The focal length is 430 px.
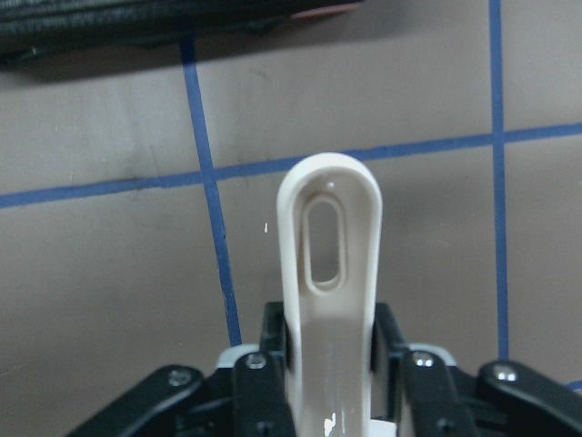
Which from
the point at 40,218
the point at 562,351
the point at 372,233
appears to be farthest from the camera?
the point at 562,351

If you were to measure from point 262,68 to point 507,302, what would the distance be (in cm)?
29.0

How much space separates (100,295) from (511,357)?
0.364m

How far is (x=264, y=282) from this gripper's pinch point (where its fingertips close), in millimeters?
201

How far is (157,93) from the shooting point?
32.2 cm

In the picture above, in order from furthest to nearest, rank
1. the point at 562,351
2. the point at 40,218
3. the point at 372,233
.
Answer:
the point at 562,351, the point at 40,218, the point at 372,233

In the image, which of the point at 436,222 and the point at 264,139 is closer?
the point at 264,139

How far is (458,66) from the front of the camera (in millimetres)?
338

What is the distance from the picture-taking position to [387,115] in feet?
1.114

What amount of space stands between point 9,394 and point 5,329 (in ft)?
0.193

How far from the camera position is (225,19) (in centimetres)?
28.3

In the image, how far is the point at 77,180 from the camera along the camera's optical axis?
1.078 ft

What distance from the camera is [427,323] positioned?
0.374m

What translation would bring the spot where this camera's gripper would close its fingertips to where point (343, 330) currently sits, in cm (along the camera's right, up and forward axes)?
(0.5, -0.3, -0.3)

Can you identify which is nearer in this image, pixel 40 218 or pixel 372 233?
pixel 372 233

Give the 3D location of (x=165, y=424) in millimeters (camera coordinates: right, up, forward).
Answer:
(-30, -46, 94)

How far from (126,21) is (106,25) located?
0.041ft

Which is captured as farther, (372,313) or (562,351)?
(562,351)

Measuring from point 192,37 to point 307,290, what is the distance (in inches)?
9.31

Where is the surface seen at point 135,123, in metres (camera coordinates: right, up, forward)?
(-0.124, 0.072, 0.325)

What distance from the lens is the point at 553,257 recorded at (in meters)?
0.372

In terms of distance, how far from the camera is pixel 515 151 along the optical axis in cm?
35.3

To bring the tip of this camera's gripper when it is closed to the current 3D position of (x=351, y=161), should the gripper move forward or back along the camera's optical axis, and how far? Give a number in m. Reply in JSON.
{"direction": "back", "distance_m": 0.030}

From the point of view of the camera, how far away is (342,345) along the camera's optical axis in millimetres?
159

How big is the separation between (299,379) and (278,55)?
0.251 meters

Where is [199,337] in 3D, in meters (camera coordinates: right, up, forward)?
(-0.083, -0.101, 0.359)

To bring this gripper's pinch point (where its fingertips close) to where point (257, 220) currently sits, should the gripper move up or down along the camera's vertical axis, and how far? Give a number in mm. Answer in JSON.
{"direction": "up", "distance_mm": 36}
